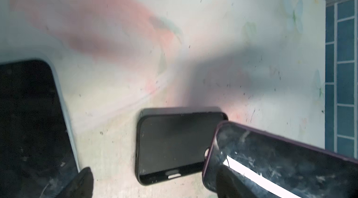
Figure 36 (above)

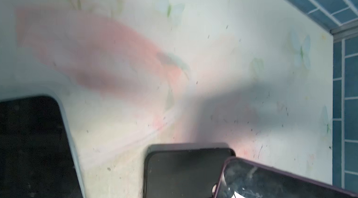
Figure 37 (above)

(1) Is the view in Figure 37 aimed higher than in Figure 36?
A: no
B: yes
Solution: B
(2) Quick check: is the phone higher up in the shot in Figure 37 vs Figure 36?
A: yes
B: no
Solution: B
